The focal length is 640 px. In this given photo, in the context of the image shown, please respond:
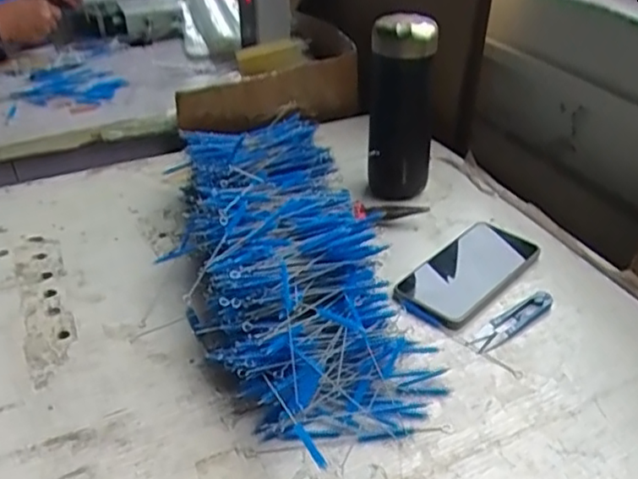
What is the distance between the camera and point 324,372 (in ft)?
1.631

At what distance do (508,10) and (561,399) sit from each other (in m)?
0.570

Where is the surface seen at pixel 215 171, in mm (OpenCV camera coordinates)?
(-110, -73, 686)

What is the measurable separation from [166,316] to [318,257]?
0.491 ft

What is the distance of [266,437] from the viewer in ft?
1.560

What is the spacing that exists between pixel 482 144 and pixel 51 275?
627 mm

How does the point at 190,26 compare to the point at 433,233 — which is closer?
the point at 433,233

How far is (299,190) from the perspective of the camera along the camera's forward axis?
0.667 meters

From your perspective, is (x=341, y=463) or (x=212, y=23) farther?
(x=212, y=23)

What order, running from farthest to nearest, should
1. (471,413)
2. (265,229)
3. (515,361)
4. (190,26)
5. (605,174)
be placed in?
(190,26)
(605,174)
(265,229)
(515,361)
(471,413)

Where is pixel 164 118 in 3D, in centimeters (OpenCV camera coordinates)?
(-22.2, -17.3, 92.3)

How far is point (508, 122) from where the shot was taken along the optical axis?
3.067 feet

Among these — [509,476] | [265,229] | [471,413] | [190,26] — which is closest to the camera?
[509,476]

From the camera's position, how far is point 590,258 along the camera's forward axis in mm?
673

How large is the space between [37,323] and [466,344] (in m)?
0.391

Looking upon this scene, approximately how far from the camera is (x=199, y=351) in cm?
55.0

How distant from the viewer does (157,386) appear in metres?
0.526

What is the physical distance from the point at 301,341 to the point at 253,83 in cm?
52.2

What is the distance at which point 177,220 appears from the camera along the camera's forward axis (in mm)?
726

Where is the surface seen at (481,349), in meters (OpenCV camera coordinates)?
(0.144, 0.098, 0.560)

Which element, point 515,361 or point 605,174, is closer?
point 515,361

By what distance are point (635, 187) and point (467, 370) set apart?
40.0 cm

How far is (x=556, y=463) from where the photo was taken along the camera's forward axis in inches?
18.13
